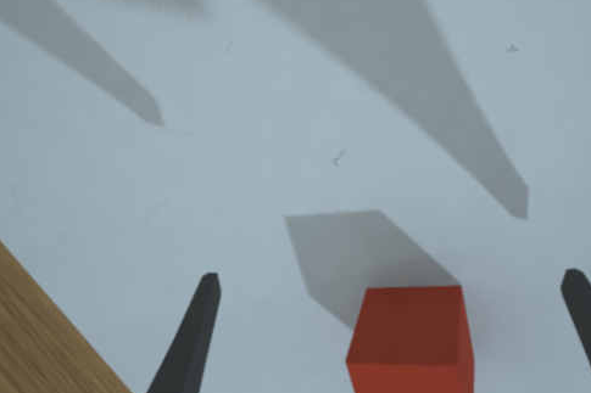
Input: Determine the axial distance between the fingertips and the spot at (x=330, y=240).
Output: 2.4 cm
Input: What about the spot at (x=299, y=363), within 10 cm of the jaw tips?
Output: yes
Input: How far is it from the fingertips to the cube at pixel (x=412, y=355)?
Output: 2.0 cm
Input: Sideways adjustment for the spot at (x=330, y=240)?
Output: 1.4 cm left
